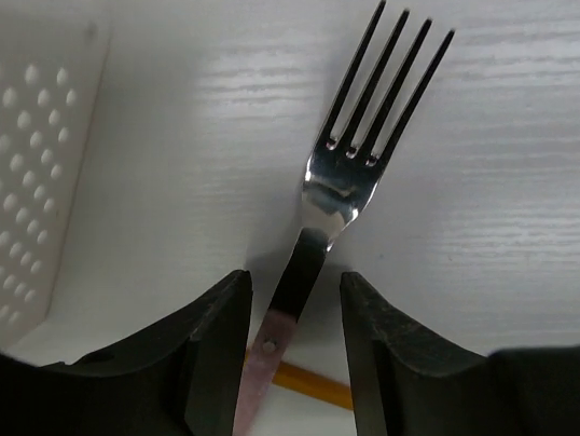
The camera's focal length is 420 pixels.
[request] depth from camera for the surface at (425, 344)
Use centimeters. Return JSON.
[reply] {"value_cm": 8}
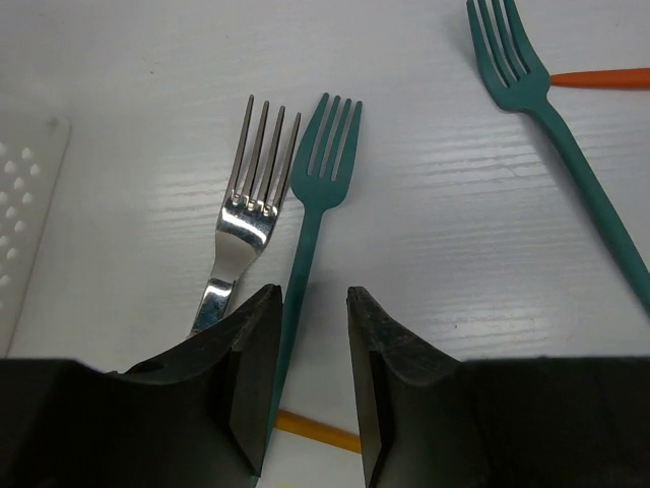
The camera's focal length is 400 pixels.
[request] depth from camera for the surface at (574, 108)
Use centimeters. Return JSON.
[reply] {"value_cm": 16}
